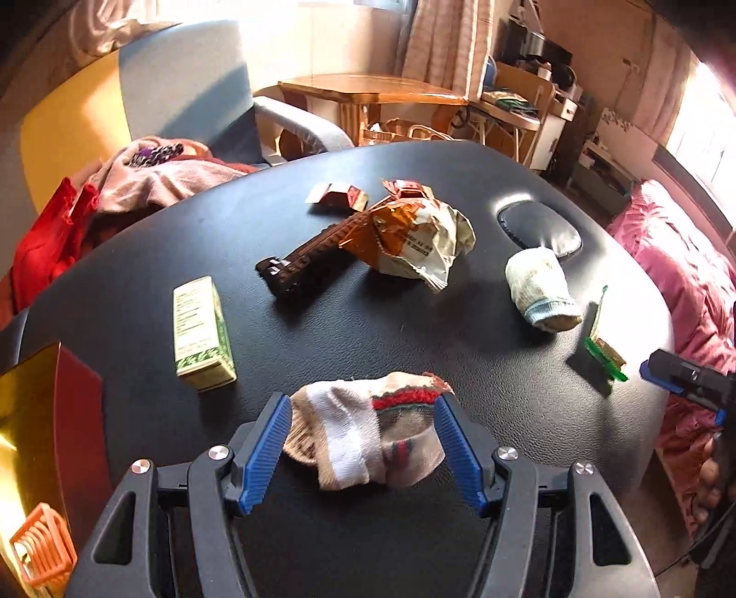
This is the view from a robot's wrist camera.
Depth check: which is nearer the camera, the spot at (572, 249) or the spot at (273, 296)? Format: JSON Answer: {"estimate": "spot at (273, 296)"}
the spot at (296, 446) further from lens than the spot at (246, 430)
Format: JSON Answer: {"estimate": true}
Which is farther from the spot the photo was taken from, the spot at (404, 357) or the spot at (198, 196)? Format: JSON Answer: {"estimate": "spot at (198, 196)"}
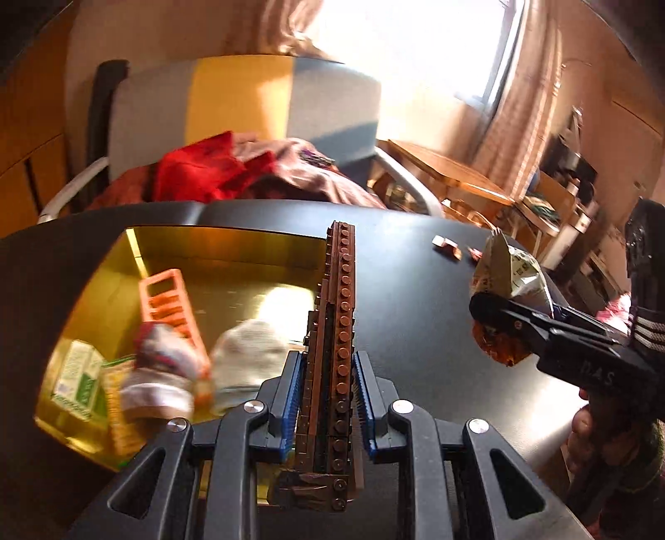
Depth check: which is nearer the camera, the spot at (210, 332) or the spot at (181, 119)? Format: JSON Answer: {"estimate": "spot at (210, 332)"}
the spot at (441, 280) further from lens than the spot at (381, 404)
Format: JSON Answer: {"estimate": true}
Which is farther from the spot the photo was taken from, the spot at (513, 394) or the spot at (262, 96)? Format: JSON Answer: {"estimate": "spot at (262, 96)"}
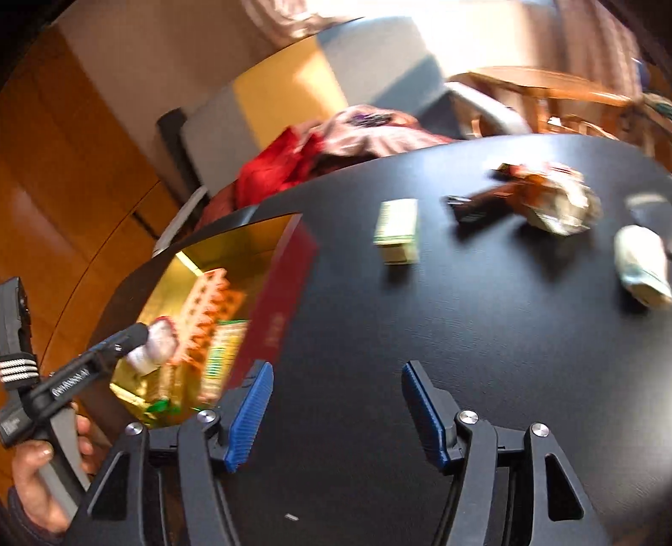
Depth check: which is nearer the camera, the spot at (493, 109) or the spot at (264, 385)? Format: JSON Answer: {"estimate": "spot at (264, 385)"}
the spot at (180, 357) further from lens than the spot at (227, 394)
Format: JSON Answer: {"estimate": true}
Which is farther from the spot the photo was taken from, the spot at (392, 367) or the spot at (226, 158)? Format: JSON Answer: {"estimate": "spot at (226, 158)"}
